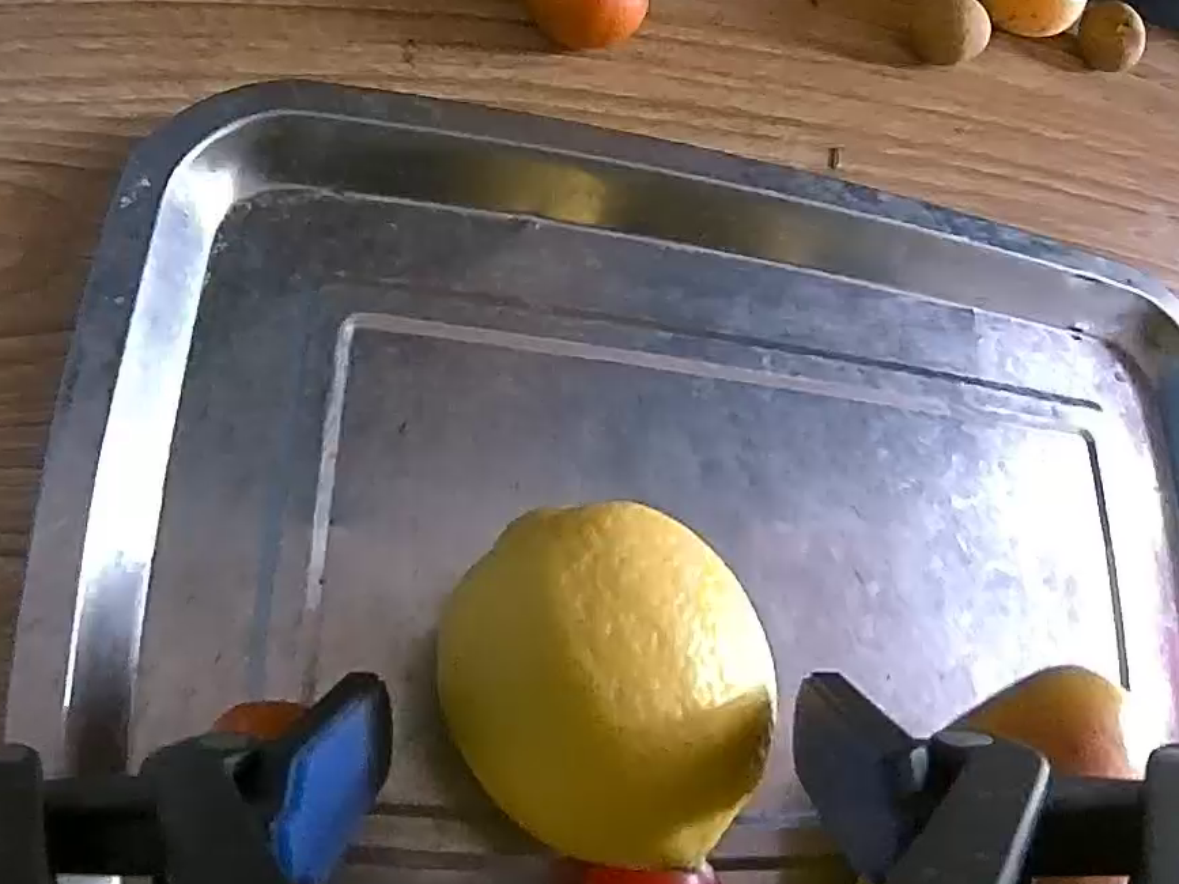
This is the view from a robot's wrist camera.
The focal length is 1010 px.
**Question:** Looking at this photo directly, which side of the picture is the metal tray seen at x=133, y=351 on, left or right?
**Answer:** left

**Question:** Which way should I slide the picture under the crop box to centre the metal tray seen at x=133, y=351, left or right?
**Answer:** right

